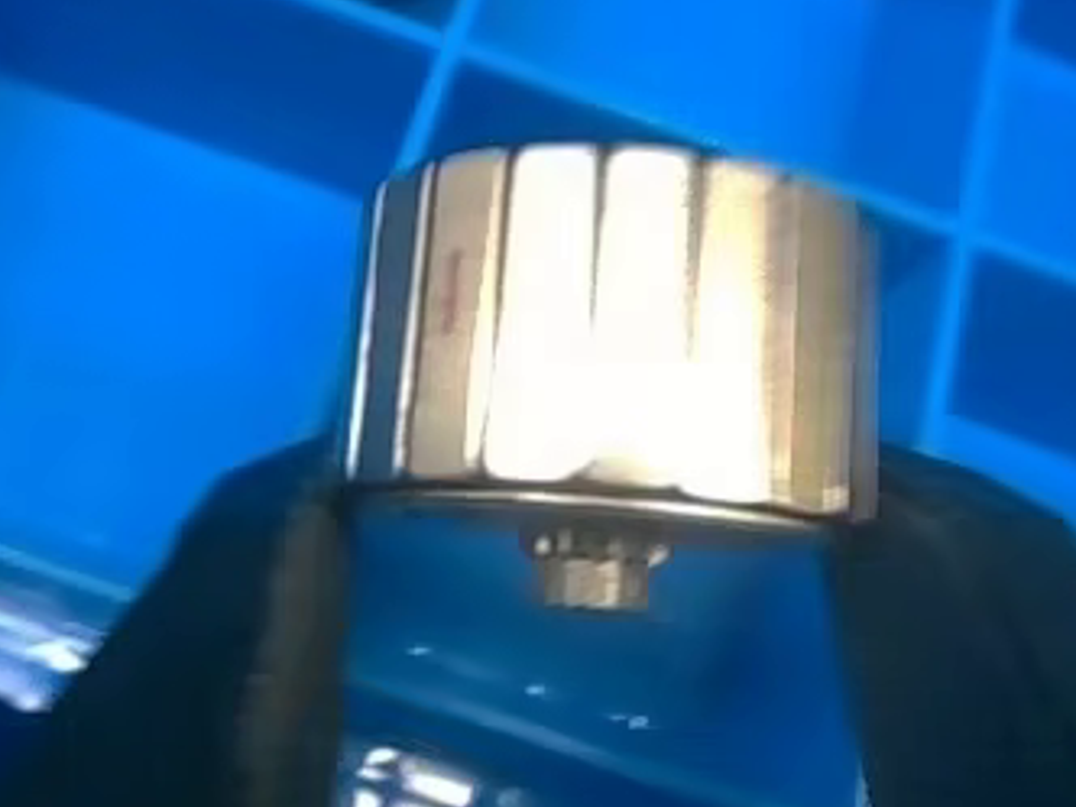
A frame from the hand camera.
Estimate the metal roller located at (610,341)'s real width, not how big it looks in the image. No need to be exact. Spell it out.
four centimetres
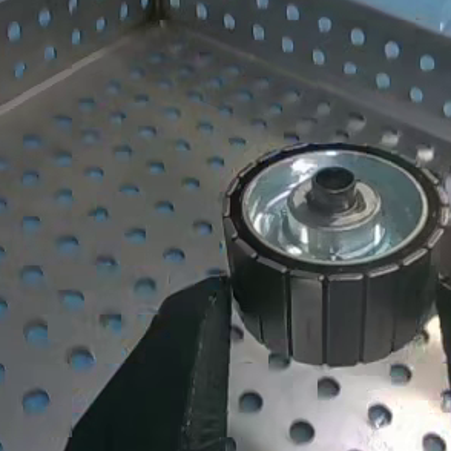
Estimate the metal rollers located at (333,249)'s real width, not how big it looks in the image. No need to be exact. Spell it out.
four centimetres
